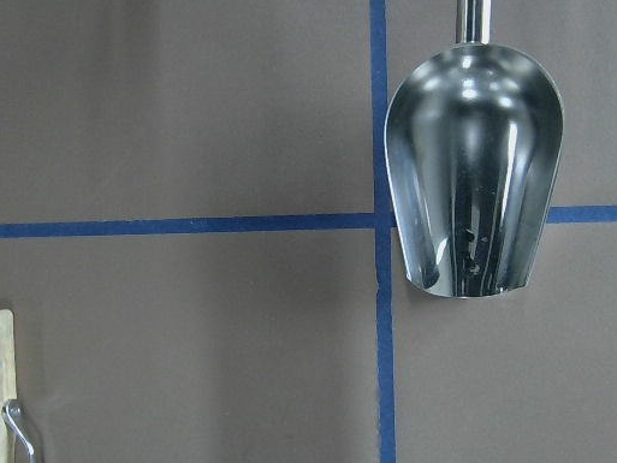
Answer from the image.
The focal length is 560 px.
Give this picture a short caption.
Metal scoop on a blue-lined surface
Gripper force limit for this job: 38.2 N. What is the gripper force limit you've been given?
38.2 N
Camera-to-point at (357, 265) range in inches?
14.1 in
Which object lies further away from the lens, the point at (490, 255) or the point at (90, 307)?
the point at (90, 307)
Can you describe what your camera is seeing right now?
A shiny metal scoop lies on a grey-brown surface marked with crossing blue lines, with part of a pale object and a metal piece at the lower left edge.
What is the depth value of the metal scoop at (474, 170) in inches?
12.3 in
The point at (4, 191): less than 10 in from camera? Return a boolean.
false
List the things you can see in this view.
metal scoop, blue lines, grey-brown surface, pale object with a metal piece at the edge
